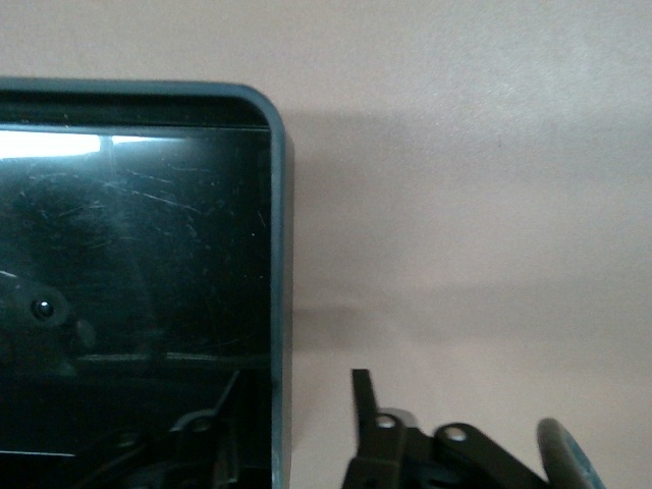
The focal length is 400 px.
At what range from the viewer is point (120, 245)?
0.205 meters

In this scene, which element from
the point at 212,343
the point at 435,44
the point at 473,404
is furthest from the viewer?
the point at 473,404

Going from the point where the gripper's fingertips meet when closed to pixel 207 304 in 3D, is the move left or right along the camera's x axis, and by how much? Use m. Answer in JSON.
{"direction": "left", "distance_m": 0.054}

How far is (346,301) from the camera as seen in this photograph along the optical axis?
0.231 metres

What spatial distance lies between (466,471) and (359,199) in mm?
144

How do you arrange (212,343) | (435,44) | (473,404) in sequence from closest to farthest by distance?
(435,44) → (212,343) → (473,404)

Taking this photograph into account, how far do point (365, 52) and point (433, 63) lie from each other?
0.112 feet

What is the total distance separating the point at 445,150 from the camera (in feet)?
0.672

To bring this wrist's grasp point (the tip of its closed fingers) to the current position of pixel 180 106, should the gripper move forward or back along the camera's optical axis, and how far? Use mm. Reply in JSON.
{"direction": "back", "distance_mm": 34}

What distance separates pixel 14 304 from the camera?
0.215m

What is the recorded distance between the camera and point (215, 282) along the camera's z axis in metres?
0.209

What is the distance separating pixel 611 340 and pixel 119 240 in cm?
28.5

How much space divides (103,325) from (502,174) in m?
0.232

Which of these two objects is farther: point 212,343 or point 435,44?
point 212,343

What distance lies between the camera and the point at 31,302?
0.703ft

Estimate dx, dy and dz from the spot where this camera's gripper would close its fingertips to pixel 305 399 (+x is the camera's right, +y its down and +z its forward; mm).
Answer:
(-4, 39, 88)

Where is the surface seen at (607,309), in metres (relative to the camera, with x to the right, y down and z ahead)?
(0.162, 0.037, 0.227)

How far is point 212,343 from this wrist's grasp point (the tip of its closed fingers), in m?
0.075

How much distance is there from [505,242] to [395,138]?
3.33 inches

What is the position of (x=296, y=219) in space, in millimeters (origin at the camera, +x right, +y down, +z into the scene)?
(-17, -15, 217)

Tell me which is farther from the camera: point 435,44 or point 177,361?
point 177,361

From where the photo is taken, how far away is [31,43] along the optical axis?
0.195 m

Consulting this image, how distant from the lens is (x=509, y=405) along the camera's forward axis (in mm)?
248

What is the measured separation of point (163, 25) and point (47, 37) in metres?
0.059

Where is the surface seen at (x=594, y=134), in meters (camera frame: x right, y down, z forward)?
(0.136, -0.057, 0.200)

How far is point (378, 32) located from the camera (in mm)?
190

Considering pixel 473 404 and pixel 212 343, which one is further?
pixel 473 404
